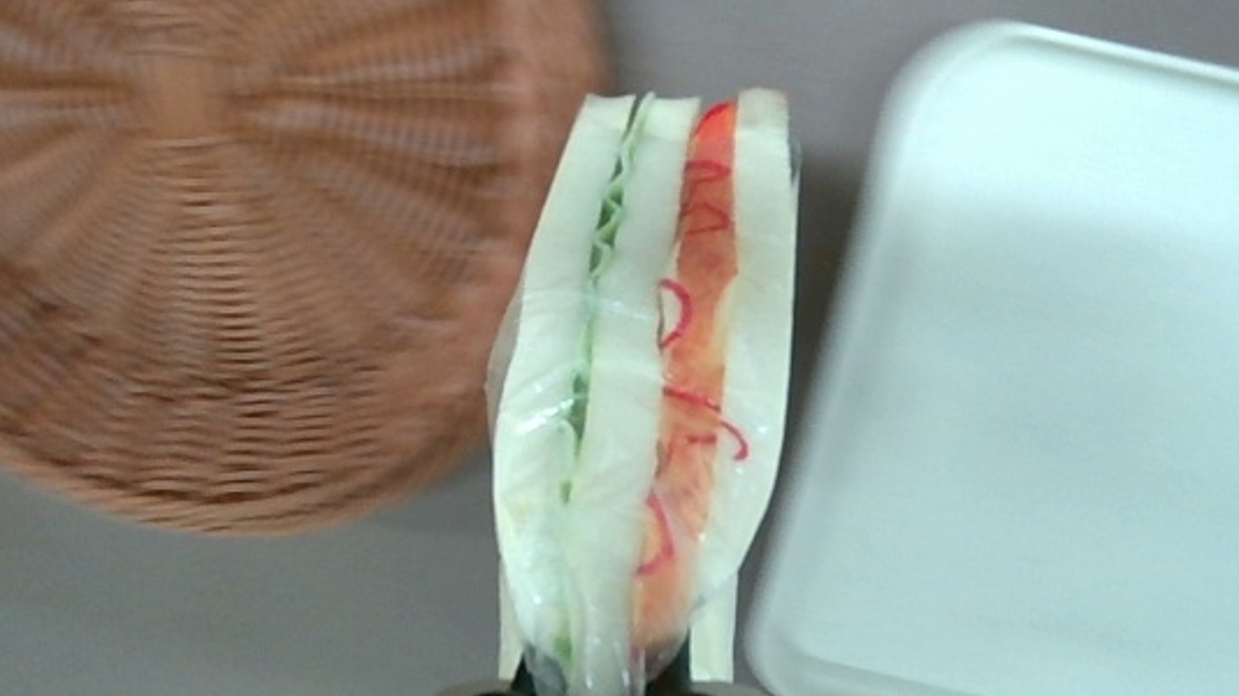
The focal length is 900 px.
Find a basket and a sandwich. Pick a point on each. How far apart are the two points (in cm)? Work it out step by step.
Basket: at (193, 133), depth ≈ 30.6 cm
Sandwich: at (646, 411), depth ≈ 13.9 cm
Difference across the image ≈ 18.3 cm
Depth difference = 30.6 - 13.9 = 16.7 cm
Distance = √(difference across the image² + depth difference²) = √(18.3² + 16.7²) = 24.8 cm
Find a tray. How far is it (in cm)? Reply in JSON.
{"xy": [1142, 411], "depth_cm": 31.1}
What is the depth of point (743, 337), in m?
0.145
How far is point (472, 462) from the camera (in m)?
0.353
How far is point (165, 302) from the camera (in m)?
0.331
